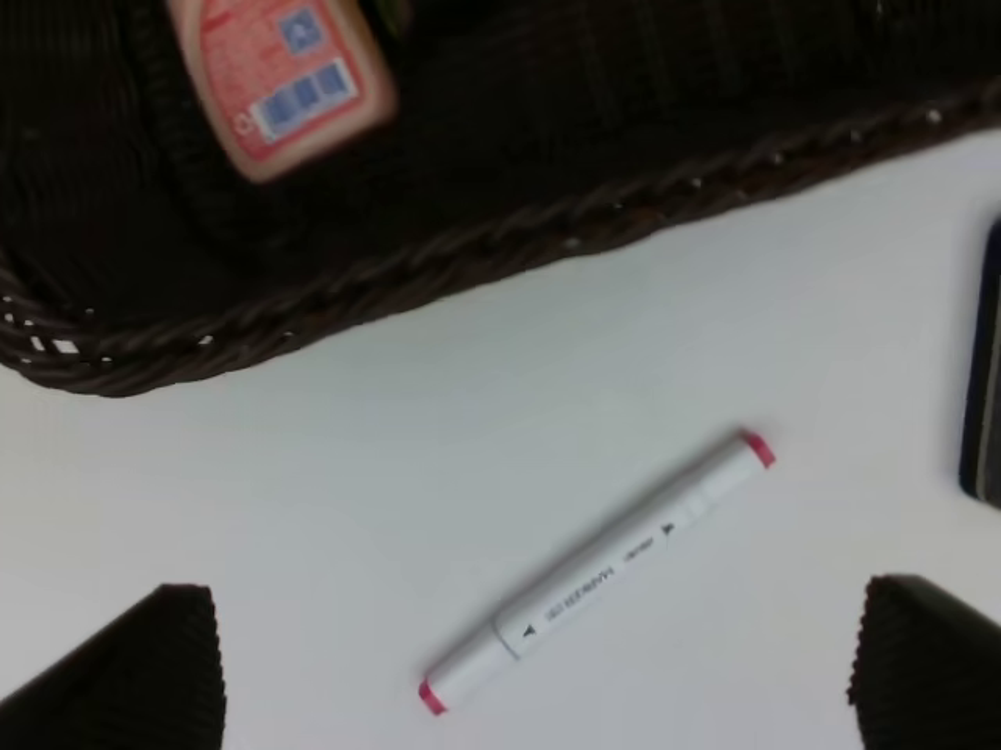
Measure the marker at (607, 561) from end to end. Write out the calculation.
Real span: about 14.5 cm
Edge pixels: (421, 699), (766, 444)
Apparent span = sqrt((766 - 421)^2 + (699 - 444)^2) = 429 px
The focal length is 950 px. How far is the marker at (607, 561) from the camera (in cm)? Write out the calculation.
Depth = focal length * real span / apparent span = 950 * 14.5 / 429 = 32.1 cm
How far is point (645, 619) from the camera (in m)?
0.328
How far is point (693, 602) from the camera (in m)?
0.328
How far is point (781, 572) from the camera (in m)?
0.329
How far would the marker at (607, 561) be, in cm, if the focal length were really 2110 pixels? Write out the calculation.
Depth = focal length * real span / apparent span = 2110 * 14.5 / 429 = 71.3 cm
